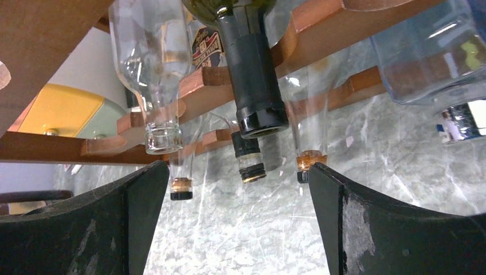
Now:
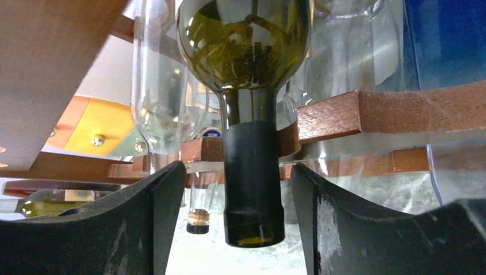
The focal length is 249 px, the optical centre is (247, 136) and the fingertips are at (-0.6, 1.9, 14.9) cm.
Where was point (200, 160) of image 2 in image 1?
[202, 85]
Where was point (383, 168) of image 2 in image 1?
[344, 95]
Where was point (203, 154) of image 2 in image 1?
[205, 81]
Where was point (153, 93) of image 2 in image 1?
[143, 42]
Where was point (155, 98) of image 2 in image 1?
[146, 47]
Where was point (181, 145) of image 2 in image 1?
[179, 82]
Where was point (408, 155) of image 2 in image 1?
[363, 74]
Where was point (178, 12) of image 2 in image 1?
out of view
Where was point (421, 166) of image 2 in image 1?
[374, 80]
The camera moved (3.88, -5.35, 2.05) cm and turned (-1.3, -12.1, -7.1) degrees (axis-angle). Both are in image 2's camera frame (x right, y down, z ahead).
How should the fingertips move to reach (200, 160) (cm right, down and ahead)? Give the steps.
In image 1: (202, 85)
Lens distortion: small
Corrected for the turn = (202, 85) rotated by (1.3, 12.1, 7.1) degrees = (262, 78)
Disparity in y = 78 − 160 = -82 px
Pixels from centre = 78 − 136 = -58 px
Depth = (focal length × move down − pixels from centre × move ahead) ÷ disparity = (249 × (-5.35) − (-58) × 2.05) ÷ (-82) = (-1332.15 − (-118.9)) ÷ (-82) = -1213.25 ÷ (-82) = 14.8 cm
Right of the camera = (x − centre x) × depth ÷ focal length = (200 − 247) × 14.8 ÷ 249 = -2.8 cm
Down from the camera = (y − centre y) × depth ÷ focal length = (160 − 136) × 14.8 ÷ 249 = 1.4 cm
From the fingertips = (right, down, depth) − fingertips = (-2.8, 1.4, 14.8) − (-0.6, 1.9, 14.9) = (-2.2, -0.5, -0.1) cm
Would closing now pinch that exact spot? maybe
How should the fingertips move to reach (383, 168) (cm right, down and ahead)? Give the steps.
In image 1: (344, 95)
Lens distortion: small
Corrected for the turn = (344, 95) rotated by (1.3, 12.1, 7.1) degrees = (417, 101)
Disparity in y = 101 − 168 = -67 px
Pixels from centre = 101 − 136 = -35 px
Depth = (focal length × move down − pixels from centre × move ahead) ÷ disparity = (249 × (-5.35) − (-35) × 2.05) ÷ (-67) = (-1332.15 − (-71.75)) ÷ (-67) = -1260.4 ÷ (-67) = 18.8 cm
Right of the camera = (x − centre x) × depth ÷ focal length = (383 − 247) × 18.8 ÷ 249 = 10.3 cm
Down from the camera = (y − centre y) × depth ÷ focal length = (168 − 136) × 18.8 ÷ 249 = 2.4 cm
From the fingertips = (right, down, depth) − fingertips = (10.3, 2.4, 18.8) − (-0.6, 1.9, 14.9) = (10.9, 0.5, 3.9) cm
Would closing now pinch that exact spot? no
